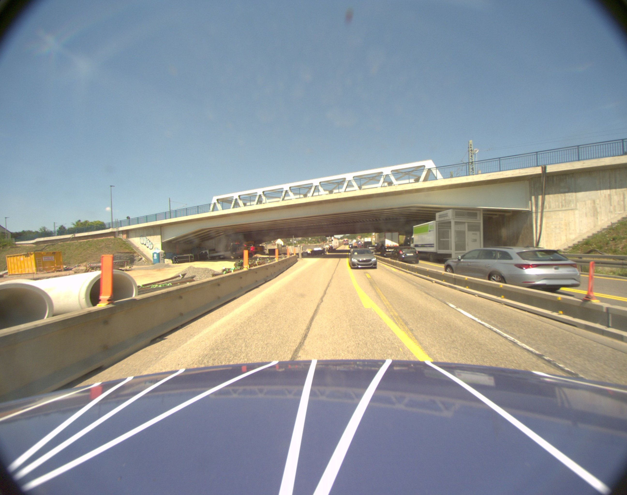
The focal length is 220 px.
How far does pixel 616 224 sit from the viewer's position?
15.8m

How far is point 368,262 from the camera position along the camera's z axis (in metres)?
15.8

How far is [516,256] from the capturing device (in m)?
6.62

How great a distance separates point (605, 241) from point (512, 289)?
627 inches

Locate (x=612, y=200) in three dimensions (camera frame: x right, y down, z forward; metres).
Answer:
(23.45, -3.93, 17.36)

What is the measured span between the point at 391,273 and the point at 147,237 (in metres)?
43.4

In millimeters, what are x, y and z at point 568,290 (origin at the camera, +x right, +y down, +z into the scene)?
(6361, 1012, 5516)

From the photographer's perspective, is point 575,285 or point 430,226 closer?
point 575,285

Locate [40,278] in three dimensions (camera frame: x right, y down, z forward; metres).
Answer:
(-26.71, 2.74, 21.47)

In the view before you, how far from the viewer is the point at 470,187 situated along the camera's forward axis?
832 inches

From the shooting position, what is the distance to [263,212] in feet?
99.5

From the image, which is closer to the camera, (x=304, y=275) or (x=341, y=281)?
(x=341, y=281)

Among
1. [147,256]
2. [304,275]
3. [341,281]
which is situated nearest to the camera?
[341,281]

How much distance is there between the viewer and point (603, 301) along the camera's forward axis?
20.2ft

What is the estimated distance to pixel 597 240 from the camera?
15460 millimetres

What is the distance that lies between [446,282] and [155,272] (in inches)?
1048

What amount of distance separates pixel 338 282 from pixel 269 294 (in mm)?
3606

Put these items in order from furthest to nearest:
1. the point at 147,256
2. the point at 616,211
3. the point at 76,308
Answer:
the point at 147,256, the point at 616,211, the point at 76,308

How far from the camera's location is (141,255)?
3720cm

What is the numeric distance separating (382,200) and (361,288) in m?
18.1

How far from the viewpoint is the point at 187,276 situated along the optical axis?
15.3m

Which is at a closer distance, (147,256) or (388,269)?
(388,269)

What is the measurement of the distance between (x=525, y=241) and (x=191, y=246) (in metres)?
50.8
